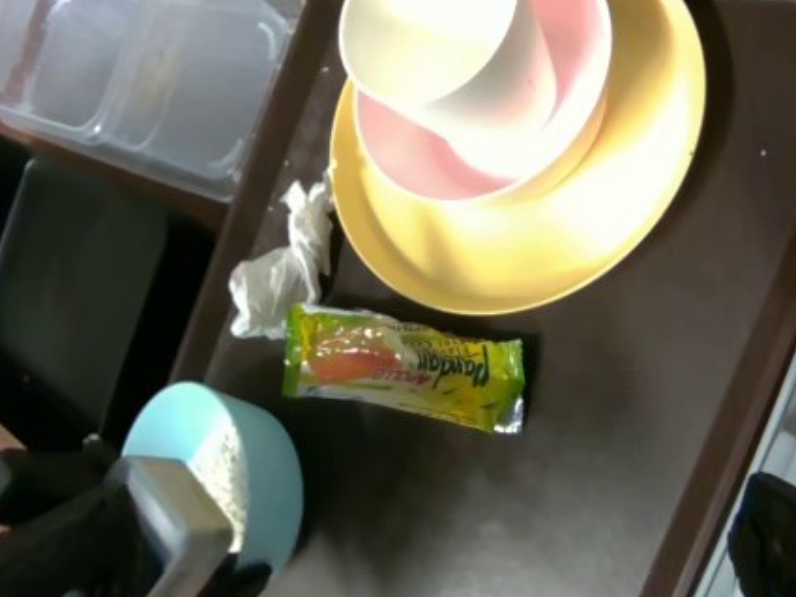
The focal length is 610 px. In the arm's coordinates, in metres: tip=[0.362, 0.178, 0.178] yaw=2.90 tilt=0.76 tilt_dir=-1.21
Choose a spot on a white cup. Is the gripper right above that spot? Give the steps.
White cup: pixel (444, 57)
Going straight down, the gripper lands at: (633, 463)
Gap right in the picture: about -0.045 m
Gap up in the picture: about 0.151 m
Picture right, in the arm's axes = (cos(yaw), sin(yaw)) = (cos(2.90), sin(2.90)) = (-0.971, 0.239)
Picture up, in the arm's axes = (-sin(yaw), cos(yaw)) = (-0.239, -0.971)
Move = gap right * picture right + gap up * picture up = -0.045 * (-0.971, 0.239) + 0.151 * (-0.239, -0.971) = (0.008, -0.157) m
Goal = tip + move = (0.362, 0.178) + (0.008, -0.157) = (0.370, 0.021) m
Length of the move = sqrt(0.008^2 + (-0.157)^2) = 0.157 m
Lined up (within 0.02 m)? 0.157 >= 0.02, so no
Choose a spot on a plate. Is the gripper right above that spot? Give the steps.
Plate: pixel (474, 257)
Going straight down, the gripper lands at: (633, 463)
Gap right in the picture: about -0.070 m
Gap up in the picture: about 0.095 m
Picture right, in the arm's axes = (cos(yaw), sin(yaw)) = (cos(2.90), sin(2.90)) = (-0.971, 0.239)
Picture up, in the arm's axes = (-sin(yaw), cos(yaw)) = (-0.239, -0.971)
Move = gap right * picture right + gap up * picture up = -0.070 * (-0.971, 0.239) + 0.095 * (-0.239, -0.971) = (0.045, -0.109) m
Goal = tip + move = (0.362, 0.178) + (0.045, -0.109) = (0.407, 0.069) m
Length of the move = sqrt(0.045^2 + (-0.109)^2) = 0.118 m
Lined up (within 0.02 m)? 0.118 >= 0.02, so no
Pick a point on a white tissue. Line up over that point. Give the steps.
White tissue: pixel (274, 281)
Going straight down, the gripper lands at: (633, 463)
Gap right in the picture: about -0.174 m
Gap up in the picture: about 0.089 m
Picture right, in the arm's axes = (cos(yaw), sin(yaw)) = (cos(2.90), sin(2.90)) = (-0.971, 0.239)
Picture up, in the arm's axes = (-sin(yaw), cos(yaw)) = (-0.239, -0.971)
Move = gap right * picture right + gap up * picture up = -0.174 * (-0.971, 0.239) + 0.089 * (-0.239, -0.971) = (0.148, -0.128) m
Goal = tip + move = (0.362, 0.178) + (0.148, -0.128) = (0.510, 0.050) m
Length of the move = sqrt(0.148^2 + (-0.128)^2) = 0.196 m
Lined up before the move (within 0.02 m)? 0.196 >= 0.02, so no
